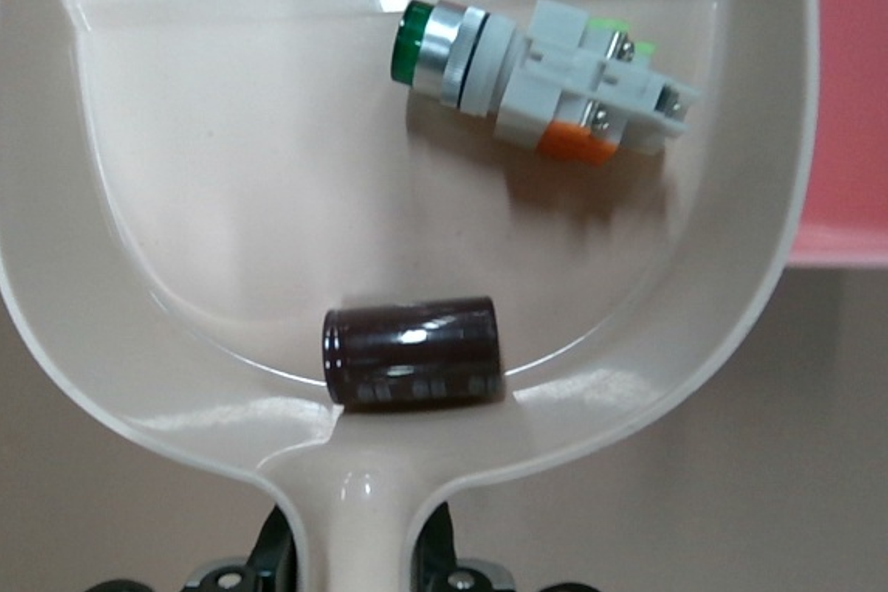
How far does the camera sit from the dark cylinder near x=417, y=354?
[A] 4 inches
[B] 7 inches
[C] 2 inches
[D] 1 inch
B
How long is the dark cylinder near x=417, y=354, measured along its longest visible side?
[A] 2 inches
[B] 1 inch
A
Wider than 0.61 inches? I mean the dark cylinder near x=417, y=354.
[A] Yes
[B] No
A
